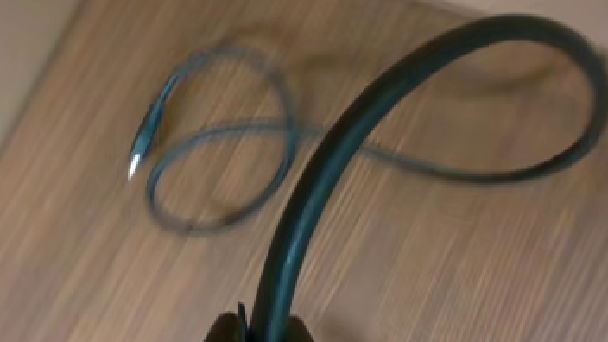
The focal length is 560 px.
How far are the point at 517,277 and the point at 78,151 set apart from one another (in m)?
0.311

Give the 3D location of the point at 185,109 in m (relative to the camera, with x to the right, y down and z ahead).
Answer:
(-0.086, -0.045, 0.399)

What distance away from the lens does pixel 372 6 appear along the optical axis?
15.00 inches

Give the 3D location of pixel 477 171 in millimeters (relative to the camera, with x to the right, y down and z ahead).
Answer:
(103, 0, 344)

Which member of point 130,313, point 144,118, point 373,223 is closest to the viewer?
point 373,223

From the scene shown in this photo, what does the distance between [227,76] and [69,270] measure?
0.583 ft

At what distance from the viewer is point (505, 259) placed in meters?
0.330

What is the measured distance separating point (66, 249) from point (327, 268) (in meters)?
0.190

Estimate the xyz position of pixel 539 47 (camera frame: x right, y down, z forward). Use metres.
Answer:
(0.144, -0.076, 0.350)

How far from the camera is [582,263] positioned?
32.0 cm

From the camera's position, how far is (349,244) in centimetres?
35.1

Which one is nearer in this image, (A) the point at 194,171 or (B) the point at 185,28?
(A) the point at 194,171

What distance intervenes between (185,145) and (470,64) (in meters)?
0.198

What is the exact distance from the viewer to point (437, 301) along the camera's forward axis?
333mm

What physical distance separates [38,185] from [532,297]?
0.345 m

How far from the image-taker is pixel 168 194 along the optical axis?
38.7 cm

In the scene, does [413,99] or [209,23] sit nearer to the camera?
[413,99]

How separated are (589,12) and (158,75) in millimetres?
283

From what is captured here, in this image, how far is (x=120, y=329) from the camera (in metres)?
0.372

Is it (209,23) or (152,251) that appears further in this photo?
(209,23)

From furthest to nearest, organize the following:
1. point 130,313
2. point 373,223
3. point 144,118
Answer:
point 144,118 > point 130,313 > point 373,223

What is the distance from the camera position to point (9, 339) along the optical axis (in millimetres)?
390

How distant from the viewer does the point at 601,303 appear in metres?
0.314
